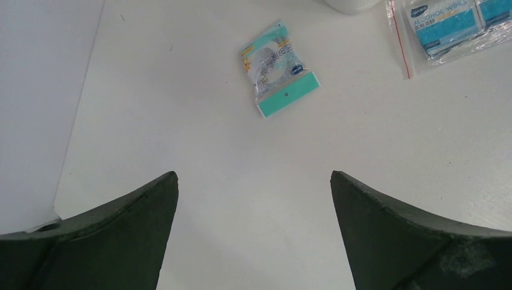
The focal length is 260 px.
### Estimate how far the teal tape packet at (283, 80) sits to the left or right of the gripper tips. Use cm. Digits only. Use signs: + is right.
3.3

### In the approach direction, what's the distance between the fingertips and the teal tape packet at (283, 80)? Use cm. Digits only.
17.8

